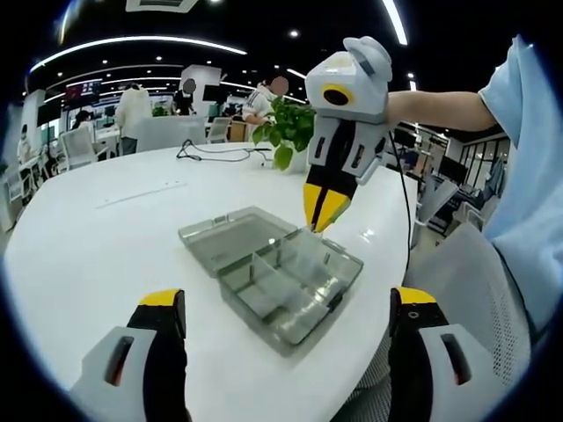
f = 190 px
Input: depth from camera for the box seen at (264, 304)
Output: 20.8cm.
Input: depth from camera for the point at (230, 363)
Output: 13.1cm.
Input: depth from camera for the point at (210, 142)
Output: 256.2cm.
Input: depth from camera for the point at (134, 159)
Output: 63.1cm.
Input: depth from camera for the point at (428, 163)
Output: 366.2cm.
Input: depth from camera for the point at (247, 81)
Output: 467.5cm.
